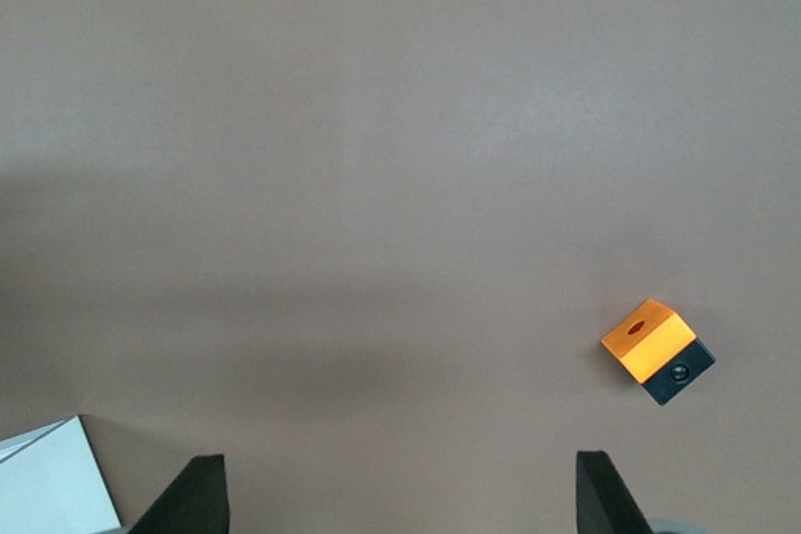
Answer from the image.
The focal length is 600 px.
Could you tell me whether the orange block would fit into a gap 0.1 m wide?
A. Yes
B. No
A. Yes
